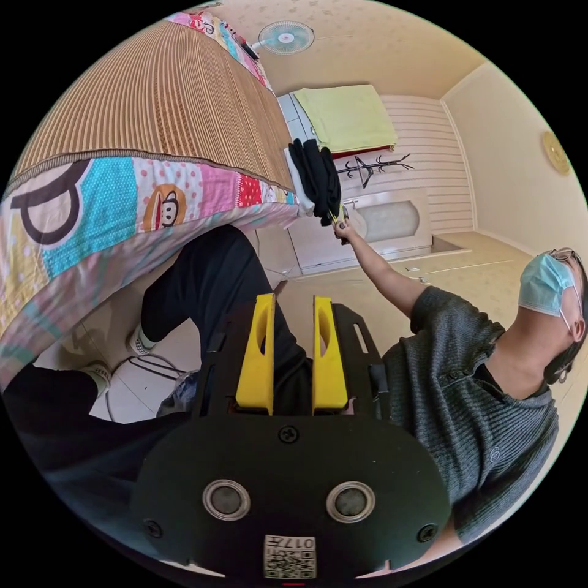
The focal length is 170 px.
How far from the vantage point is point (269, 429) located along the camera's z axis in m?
0.048

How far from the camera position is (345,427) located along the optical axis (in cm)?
4.7

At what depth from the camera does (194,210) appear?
250mm

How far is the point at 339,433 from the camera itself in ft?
0.151

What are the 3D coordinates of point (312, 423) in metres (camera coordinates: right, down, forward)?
(0.005, 0.041, 0.049)

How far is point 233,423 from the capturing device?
4.8 cm

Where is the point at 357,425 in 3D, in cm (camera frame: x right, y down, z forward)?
(2.0, 4.2, 4.8)

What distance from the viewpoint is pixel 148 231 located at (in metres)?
0.177

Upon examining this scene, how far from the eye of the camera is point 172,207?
7.90 inches

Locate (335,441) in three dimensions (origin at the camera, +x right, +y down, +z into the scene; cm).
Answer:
(1.2, 4.5, 4.4)

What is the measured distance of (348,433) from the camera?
4.6cm

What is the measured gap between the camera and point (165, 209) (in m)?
0.188
